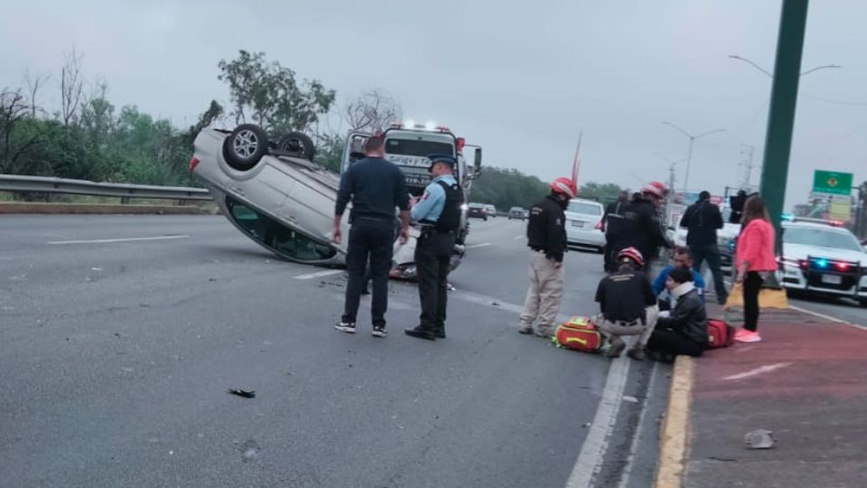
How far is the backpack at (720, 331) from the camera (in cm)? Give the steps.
Opposite edges: (715, 318), (715, 348)
Physical size ≈ 32.5 cm
Apparent size = 348 - 318 = 30 px
Focal length ≈ 920 px
Distance = focal length · physical size / apparent size = 920 · 32.5 / 30 = 996.7 cm
